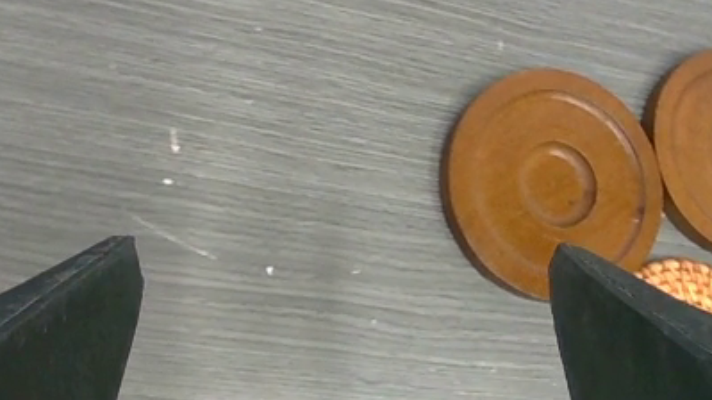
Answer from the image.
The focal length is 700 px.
For alignment with the orange woven coaster at (693, 283), what lateral step should the arm take? (in millimeters) A rough figure will do.
164 millimetres to the right
What advance is still needed to bring the fingertips level with the orange woven coaster at (693, 283)? (in millimeters) A rough figure will do.
90 millimetres
